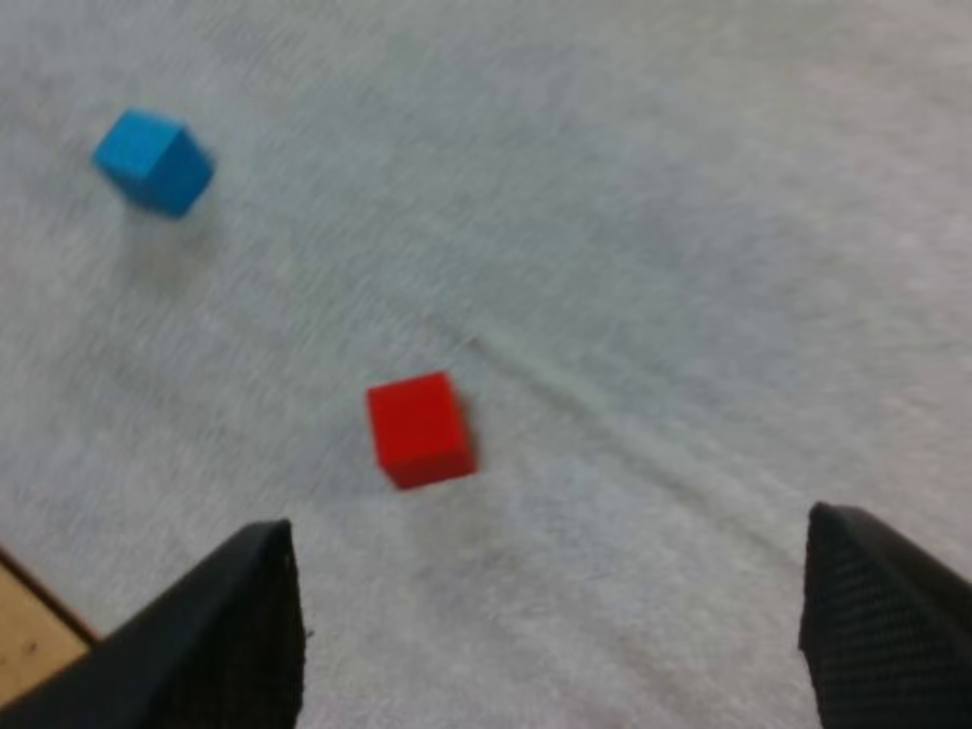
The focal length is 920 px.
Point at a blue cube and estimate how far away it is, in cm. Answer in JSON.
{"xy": [149, 155], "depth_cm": 49.1}
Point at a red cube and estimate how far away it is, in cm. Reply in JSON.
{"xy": [422, 444], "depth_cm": 40.1}
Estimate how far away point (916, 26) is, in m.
0.51
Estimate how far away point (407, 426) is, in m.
0.40
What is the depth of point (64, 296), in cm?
50.4
